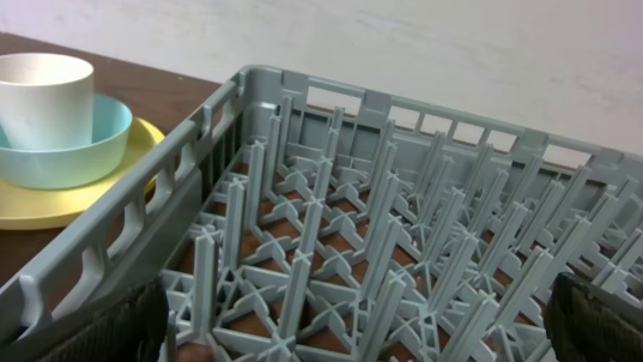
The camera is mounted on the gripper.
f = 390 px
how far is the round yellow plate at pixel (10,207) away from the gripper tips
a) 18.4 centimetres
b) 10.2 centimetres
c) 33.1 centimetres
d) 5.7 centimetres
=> c
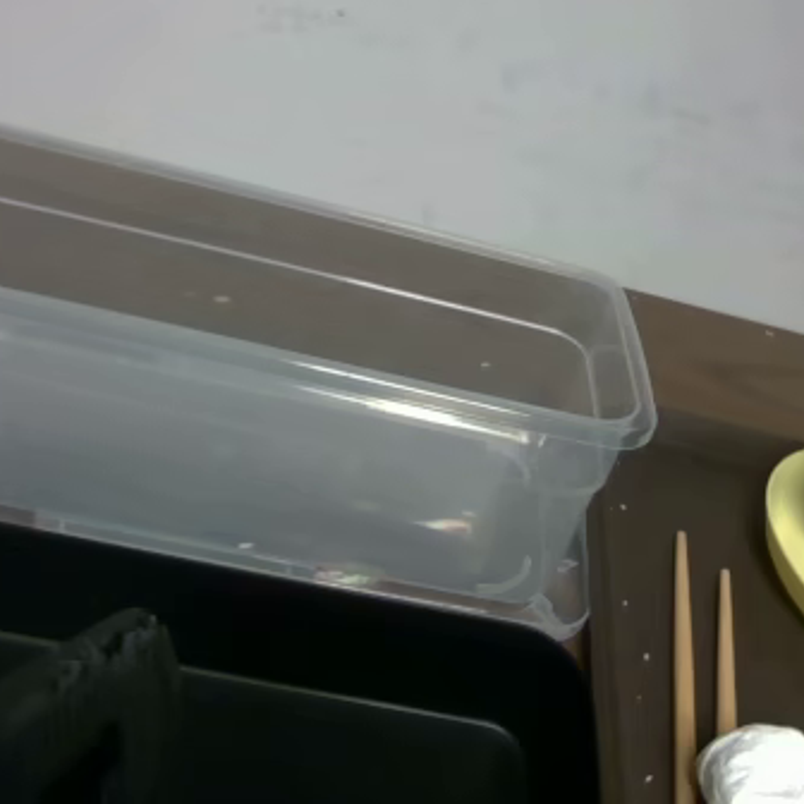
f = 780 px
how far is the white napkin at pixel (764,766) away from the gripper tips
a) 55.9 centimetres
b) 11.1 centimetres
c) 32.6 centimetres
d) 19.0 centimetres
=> d
